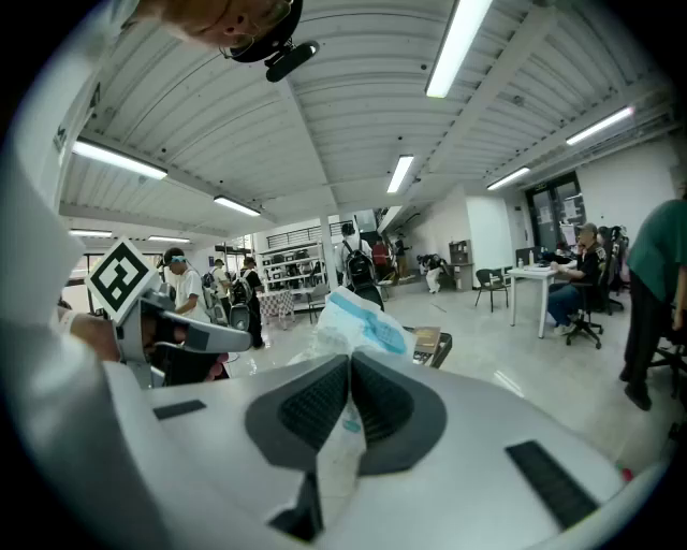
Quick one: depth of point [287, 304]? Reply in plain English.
Judging by eye, point [287, 304] is 3.4 meters from the camera.

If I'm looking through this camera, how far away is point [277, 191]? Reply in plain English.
The range from the camera to point [277, 191] is 3.0 meters.

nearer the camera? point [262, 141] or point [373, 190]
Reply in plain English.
Comparing point [262, 141] and point [373, 190], the smaller distance from the camera belongs to point [262, 141].

